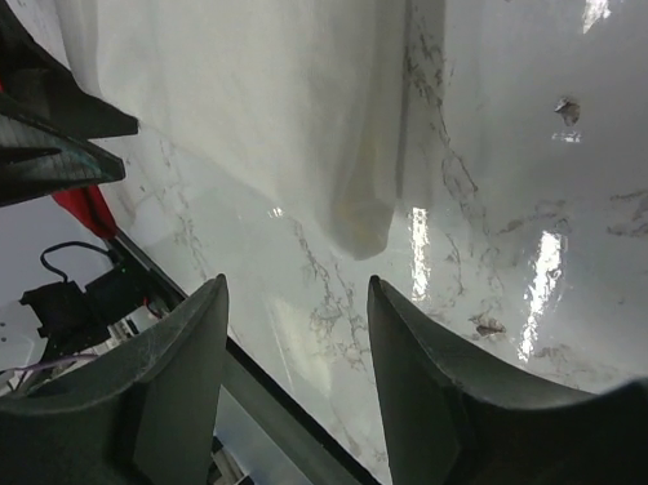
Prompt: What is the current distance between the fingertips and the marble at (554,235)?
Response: The marble at (554,235) is 7.1 centimeters away.

